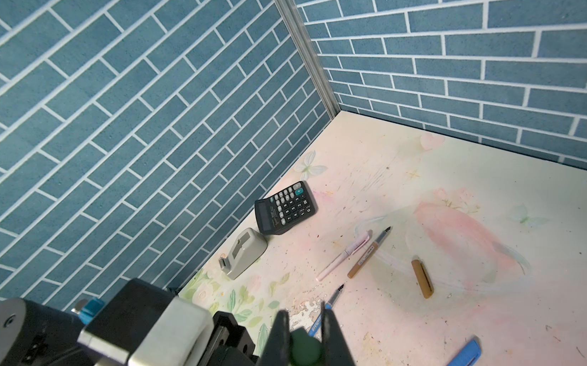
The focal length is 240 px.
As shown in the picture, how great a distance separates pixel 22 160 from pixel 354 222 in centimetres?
64.1

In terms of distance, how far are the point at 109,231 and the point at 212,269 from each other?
0.253 m

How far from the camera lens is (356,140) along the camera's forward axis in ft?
2.162

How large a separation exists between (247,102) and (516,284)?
64.4 cm

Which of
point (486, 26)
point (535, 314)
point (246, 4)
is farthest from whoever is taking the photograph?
point (246, 4)

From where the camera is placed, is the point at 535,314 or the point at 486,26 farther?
the point at 486,26

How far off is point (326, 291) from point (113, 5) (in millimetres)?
635

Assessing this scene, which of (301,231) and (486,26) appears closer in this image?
(486,26)

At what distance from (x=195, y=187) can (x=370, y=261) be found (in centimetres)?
47.4

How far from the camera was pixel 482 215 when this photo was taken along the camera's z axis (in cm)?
40.0

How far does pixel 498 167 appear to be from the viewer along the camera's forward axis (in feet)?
1.414

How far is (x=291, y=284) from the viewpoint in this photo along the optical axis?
51.0 centimetres

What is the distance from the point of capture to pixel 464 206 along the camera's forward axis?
0.422 m

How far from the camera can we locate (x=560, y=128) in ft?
1.170

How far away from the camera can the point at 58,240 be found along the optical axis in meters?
0.528

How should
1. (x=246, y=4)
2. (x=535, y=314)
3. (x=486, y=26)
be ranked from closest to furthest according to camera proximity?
1. (x=535, y=314)
2. (x=486, y=26)
3. (x=246, y=4)

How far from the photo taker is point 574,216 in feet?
1.108

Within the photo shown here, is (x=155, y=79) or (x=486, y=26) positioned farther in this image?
(x=155, y=79)

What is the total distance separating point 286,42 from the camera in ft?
2.158

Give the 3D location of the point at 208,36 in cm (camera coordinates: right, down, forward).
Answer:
(-19.0, -30.8, 55.1)

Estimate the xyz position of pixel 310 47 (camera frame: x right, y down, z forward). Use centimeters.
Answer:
(5.1, -35.5, 67.6)

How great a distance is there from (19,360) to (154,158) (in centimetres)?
50.1

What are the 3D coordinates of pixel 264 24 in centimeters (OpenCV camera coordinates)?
(-7.1, -37.1, 60.9)
